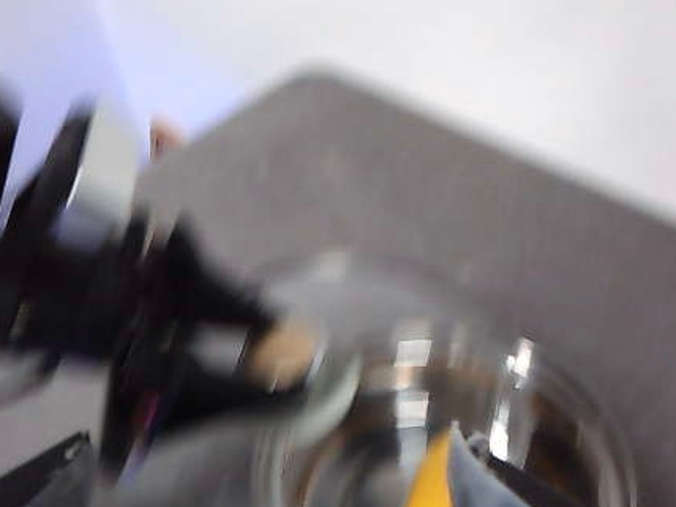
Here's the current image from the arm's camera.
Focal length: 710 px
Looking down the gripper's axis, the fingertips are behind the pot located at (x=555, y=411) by 319 mm.
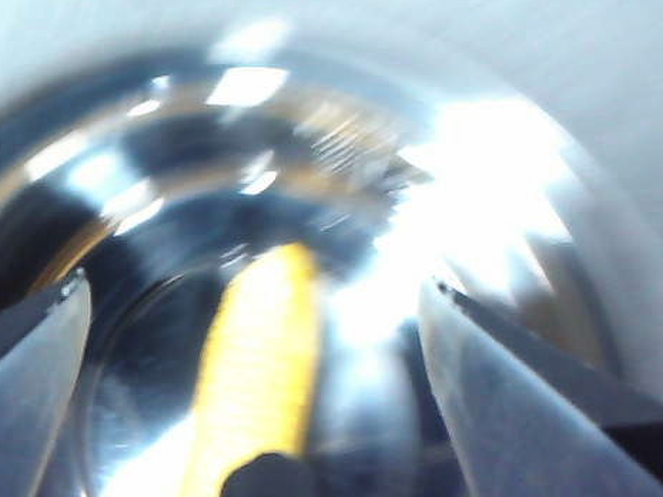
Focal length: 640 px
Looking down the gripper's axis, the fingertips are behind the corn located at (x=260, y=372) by 101 mm.
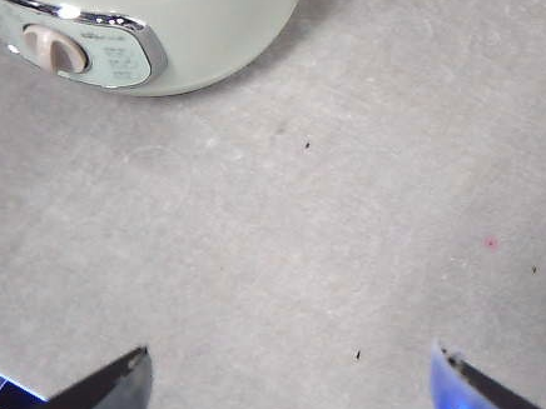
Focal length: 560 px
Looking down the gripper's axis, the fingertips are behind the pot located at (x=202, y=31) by 284 mm.
